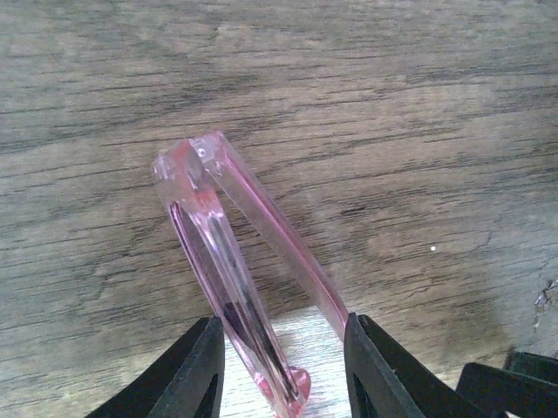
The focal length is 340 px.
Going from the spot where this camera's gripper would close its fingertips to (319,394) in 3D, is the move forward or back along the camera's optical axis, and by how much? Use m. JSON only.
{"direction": "forward", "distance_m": 0.021}

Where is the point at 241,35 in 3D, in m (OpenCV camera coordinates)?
(-0.011, -0.047, 0.090)

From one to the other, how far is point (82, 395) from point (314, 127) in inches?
4.05

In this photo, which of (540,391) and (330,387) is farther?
(330,387)

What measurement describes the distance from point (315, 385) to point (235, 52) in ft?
0.349

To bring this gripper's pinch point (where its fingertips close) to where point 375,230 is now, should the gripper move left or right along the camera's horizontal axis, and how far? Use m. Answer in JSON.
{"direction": "right", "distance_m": 0.029}

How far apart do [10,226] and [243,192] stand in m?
0.060

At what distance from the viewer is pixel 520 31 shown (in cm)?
10.7

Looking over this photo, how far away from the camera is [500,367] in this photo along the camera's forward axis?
13.1 centimetres

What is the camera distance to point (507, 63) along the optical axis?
0.108 m

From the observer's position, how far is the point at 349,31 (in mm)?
96

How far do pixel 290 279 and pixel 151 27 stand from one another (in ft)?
0.259

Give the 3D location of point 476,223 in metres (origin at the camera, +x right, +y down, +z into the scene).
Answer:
(0.067, 0.004, 0.117)

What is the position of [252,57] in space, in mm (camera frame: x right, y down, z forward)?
(-8, -42, 91)

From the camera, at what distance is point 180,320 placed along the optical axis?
0.329ft

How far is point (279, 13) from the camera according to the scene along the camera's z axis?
3.57 inches

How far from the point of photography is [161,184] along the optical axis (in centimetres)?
9.2

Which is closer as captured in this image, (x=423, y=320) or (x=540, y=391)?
(x=540, y=391)

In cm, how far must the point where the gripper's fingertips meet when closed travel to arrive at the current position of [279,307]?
1.2

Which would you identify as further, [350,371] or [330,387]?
[330,387]

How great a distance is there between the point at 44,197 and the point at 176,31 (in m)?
0.054

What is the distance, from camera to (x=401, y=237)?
0.365 feet

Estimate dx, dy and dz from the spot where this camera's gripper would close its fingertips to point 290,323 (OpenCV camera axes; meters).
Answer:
(0.002, 0.001, 0.013)

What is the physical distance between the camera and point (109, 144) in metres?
0.088
